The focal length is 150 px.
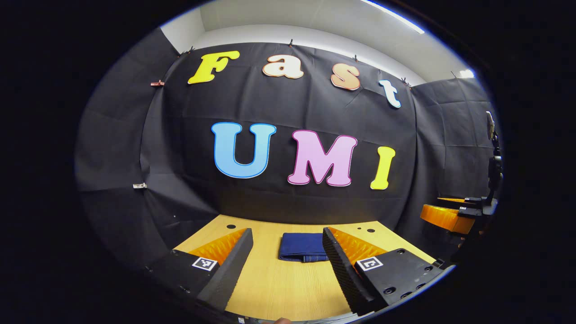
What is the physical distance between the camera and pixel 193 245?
0.424 m

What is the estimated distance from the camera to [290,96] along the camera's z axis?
546 millimetres

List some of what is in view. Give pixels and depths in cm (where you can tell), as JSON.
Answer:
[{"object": "wooden table", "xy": [279, 283]}, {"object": "dark blue jeans", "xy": [303, 247], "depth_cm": 40.5}]

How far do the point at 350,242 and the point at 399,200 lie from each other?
97.5 centimetres

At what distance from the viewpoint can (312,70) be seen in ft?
1.636

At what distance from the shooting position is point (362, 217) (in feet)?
2.525

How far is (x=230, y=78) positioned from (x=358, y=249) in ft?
2.363

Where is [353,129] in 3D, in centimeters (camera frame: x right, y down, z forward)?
(31.2, -18.5, 61.3)

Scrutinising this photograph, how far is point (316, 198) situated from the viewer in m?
0.729

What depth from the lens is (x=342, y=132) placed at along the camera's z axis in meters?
0.617

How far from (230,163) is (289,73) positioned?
1.756ft

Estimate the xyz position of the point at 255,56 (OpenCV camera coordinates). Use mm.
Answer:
(-143, -554, 467)

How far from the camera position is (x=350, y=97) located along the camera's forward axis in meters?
0.557

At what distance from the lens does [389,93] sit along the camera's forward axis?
549mm

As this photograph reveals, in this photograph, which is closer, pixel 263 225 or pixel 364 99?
pixel 364 99

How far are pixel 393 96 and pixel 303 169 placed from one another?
69.9cm
